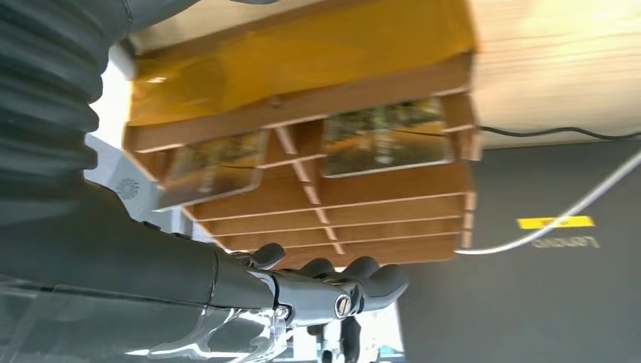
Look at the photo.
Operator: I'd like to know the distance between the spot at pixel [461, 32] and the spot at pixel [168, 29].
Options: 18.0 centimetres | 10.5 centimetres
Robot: 18.0 centimetres
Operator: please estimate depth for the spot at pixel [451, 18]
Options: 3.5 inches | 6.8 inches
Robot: 6.8 inches
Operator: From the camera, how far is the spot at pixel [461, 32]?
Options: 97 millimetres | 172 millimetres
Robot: 172 millimetres
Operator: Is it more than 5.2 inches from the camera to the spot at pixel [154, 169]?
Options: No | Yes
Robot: Yes
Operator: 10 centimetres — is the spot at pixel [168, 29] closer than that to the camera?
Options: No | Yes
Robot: No
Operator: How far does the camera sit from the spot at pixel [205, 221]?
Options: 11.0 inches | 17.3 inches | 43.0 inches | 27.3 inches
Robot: 11.0 inches
